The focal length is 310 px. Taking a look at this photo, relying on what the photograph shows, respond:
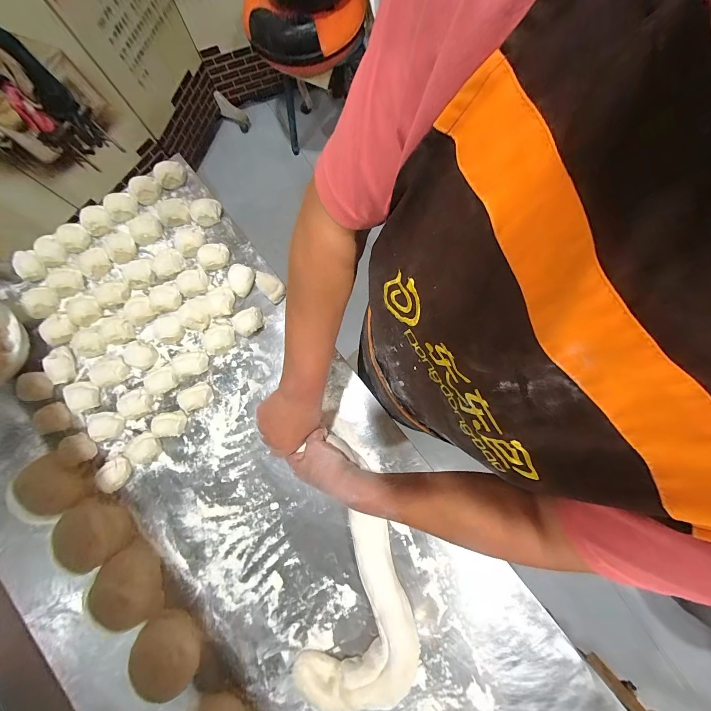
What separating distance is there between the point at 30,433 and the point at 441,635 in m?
0.754

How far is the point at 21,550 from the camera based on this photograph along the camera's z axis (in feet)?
1.583

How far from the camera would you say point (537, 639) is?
483mm

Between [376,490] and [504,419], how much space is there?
196mm

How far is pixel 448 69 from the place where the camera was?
147 millimetres

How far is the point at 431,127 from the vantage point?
0.551ft

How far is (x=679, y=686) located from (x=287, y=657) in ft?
5.264

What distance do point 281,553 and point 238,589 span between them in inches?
3.28

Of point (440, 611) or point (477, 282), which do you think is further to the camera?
point (440, 611)

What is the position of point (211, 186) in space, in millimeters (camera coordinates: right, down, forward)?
(-668, -785, 1439)

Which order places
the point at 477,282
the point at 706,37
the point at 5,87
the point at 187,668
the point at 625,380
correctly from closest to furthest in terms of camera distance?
the point at 706,37
the point at 625,380
the point at 477,282
the point at 187,668
the point at 5,87

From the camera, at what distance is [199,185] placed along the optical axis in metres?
0.607

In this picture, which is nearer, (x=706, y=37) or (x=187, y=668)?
(x=706, y=37)

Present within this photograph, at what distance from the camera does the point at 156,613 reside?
1.581 ft

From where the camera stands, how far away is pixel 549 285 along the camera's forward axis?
0.476 ft

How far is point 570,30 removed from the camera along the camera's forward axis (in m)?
0.112

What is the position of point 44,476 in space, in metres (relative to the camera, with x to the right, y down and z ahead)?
(-0.485, 0.189, 0.483)

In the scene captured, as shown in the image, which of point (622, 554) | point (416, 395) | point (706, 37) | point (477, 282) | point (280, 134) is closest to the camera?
point (706, 37)

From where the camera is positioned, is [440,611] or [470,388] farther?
[440,611]

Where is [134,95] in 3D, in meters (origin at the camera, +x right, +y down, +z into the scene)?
(-0.715, -0.843, 1.002)

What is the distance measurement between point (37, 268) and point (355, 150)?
649 millimetres

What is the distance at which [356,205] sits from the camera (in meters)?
0.246

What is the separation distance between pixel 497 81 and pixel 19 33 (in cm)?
116.5
